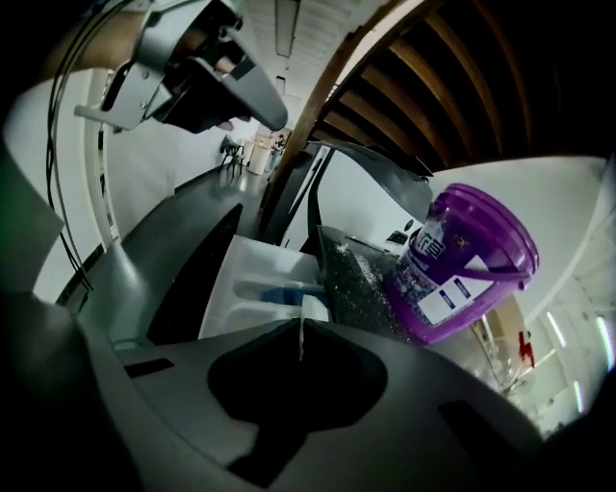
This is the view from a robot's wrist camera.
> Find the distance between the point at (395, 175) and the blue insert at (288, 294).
It comes to 44.7 centimeters.
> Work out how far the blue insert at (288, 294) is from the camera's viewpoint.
18.7 centimeters or so.
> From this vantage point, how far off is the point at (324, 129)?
I'd say 121.6 centimeters.
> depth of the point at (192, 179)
It's about 174.4 centimeters away.
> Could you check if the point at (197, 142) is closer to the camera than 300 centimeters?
Yep
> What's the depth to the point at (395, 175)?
36.8 centimeters.
